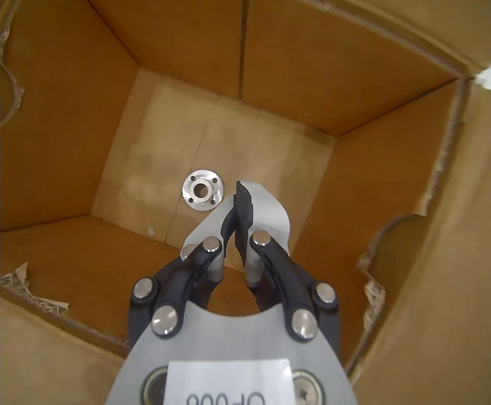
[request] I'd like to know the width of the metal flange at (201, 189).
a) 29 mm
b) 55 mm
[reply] b
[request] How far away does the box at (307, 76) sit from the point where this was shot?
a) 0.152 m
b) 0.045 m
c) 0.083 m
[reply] a
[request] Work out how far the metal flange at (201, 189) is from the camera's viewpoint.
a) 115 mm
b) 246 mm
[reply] b
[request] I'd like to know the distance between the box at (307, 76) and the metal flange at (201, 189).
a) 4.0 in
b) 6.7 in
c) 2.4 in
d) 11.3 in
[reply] b
